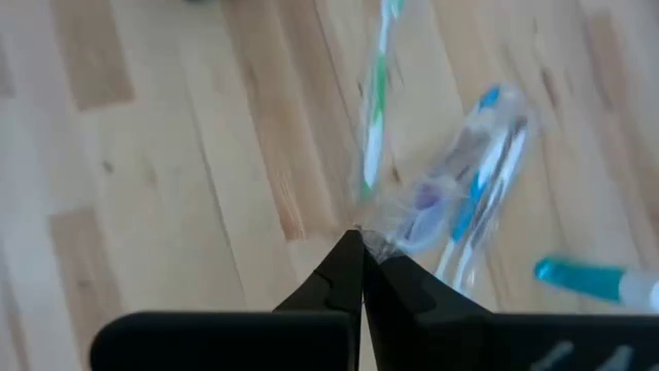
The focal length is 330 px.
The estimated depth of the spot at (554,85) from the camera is twenty-nine centimetres.
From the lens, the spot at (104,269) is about twenty-six centimetres away.
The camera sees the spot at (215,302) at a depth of twenty-six centimetres.
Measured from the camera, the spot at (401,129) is twenty-eight centimetres away.
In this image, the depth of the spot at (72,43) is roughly twenty-seven centimetres.
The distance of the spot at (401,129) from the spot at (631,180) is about twenty-one centimetres.
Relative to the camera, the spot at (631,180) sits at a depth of twenty-nine centimetres.
